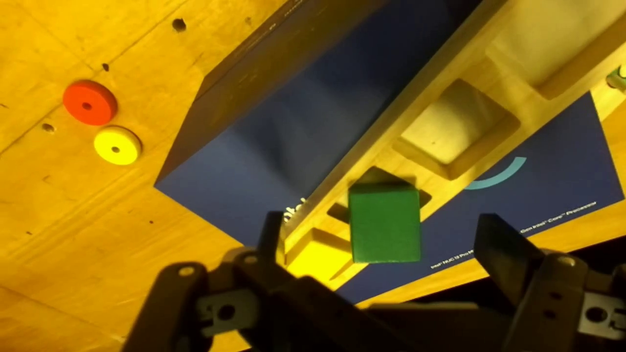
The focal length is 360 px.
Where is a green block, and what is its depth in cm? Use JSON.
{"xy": [384, 226], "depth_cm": 16.5}
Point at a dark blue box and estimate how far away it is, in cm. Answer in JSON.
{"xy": [288, 121], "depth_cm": 16.1}
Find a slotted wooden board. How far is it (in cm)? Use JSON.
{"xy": [518, 93], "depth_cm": 13.3}
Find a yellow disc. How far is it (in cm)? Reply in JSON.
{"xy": [117, 144], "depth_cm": 31.2}
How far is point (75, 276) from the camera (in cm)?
46.7
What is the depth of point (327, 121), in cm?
16.1
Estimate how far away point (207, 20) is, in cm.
25.0
